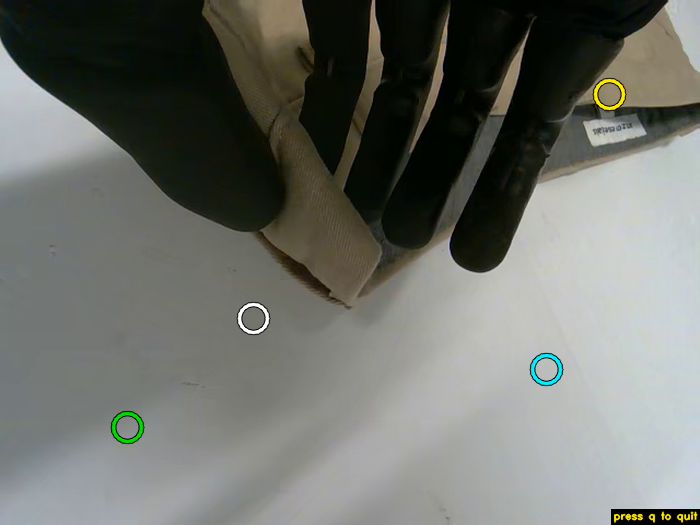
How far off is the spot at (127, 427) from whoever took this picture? 12.8 cm
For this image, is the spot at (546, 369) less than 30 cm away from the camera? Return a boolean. true
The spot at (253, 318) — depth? 15.0 cm
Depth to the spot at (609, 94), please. 27.0 cm
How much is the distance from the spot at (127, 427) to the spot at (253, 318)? 5.0 cm
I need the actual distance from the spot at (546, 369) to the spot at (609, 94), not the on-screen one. 18.4 cm
